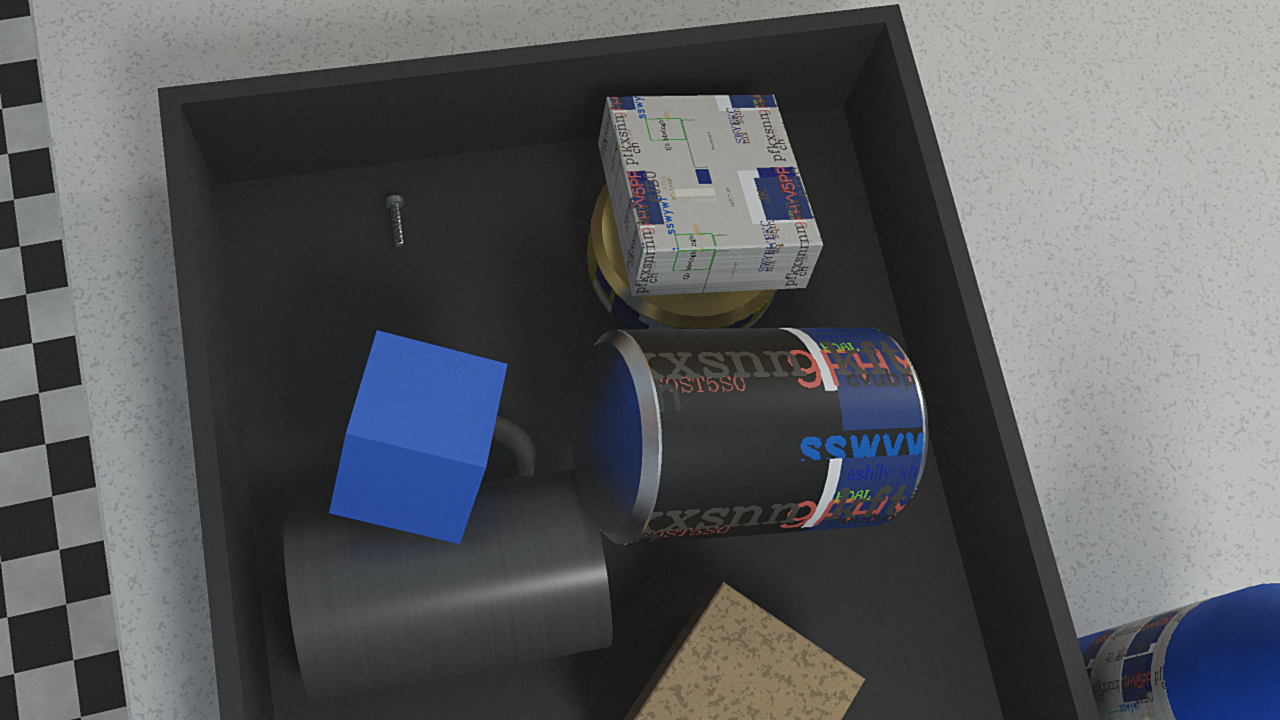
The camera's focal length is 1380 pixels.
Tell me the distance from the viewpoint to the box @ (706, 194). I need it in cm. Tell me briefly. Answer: Estimated at 53.2 cm.
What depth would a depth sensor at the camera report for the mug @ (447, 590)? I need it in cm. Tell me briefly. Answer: The depth is 48.5 cm.
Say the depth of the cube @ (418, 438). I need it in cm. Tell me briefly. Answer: Estimated at 45.6 cm.
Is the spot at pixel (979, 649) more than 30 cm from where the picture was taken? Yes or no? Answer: yes
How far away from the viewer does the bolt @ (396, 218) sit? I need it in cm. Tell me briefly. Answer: The camera is 59.4 cm from the bolt @ (396, 218).
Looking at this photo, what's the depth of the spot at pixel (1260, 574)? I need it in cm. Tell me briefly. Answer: 59.3 cm from the camera.
